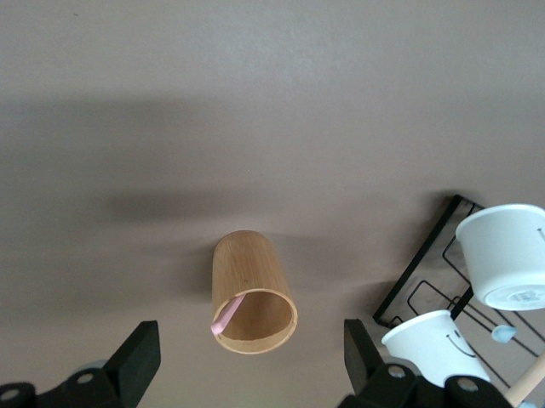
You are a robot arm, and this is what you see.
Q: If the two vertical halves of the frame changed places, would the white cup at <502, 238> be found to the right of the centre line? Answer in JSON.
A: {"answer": "no"}
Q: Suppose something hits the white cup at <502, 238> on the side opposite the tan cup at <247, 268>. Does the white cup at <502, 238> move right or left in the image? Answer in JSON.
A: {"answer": "left"}
